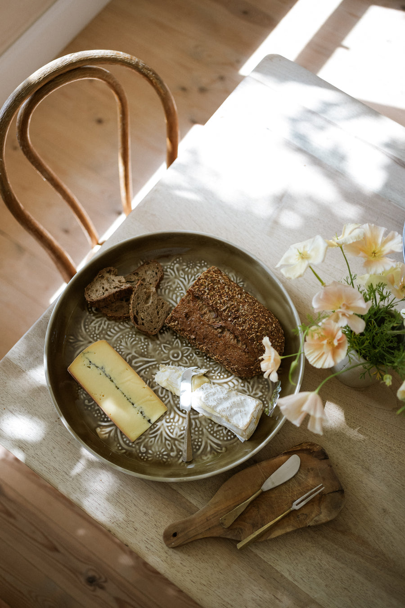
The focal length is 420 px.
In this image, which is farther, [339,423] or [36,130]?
[36,130]

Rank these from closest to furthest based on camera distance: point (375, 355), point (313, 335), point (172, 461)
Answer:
point (313, 335) < point (375, 355) < point (172, 461)

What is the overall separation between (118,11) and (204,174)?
6.25 feet

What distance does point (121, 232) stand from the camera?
0.95 metres

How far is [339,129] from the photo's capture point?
1.03 meters

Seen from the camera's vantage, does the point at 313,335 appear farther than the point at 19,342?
No

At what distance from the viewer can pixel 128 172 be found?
46.3 inches

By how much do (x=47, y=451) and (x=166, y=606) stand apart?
92 centimetres

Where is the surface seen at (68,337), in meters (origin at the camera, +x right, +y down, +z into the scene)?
(-0.28, 0.07, 0.87)

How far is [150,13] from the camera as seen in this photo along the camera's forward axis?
7.57 feet

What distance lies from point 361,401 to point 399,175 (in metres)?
0.55

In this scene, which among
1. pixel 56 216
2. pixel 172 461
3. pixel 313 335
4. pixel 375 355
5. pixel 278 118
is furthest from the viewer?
pixel 56 216

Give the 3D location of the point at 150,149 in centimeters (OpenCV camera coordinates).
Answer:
(-26, -76, 206)

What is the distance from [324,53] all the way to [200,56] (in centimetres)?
66

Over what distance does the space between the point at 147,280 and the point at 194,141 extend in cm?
39

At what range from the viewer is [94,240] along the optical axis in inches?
49.9

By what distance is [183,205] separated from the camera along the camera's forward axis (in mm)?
973

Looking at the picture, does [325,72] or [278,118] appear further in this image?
[325,72]

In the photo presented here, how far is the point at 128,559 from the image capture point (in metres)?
1.36

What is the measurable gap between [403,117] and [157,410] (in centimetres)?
200

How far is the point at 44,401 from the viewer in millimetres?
830

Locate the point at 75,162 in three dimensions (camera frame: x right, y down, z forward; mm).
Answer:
(-619, -689, 2027)

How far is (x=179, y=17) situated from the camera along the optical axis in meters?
2.30
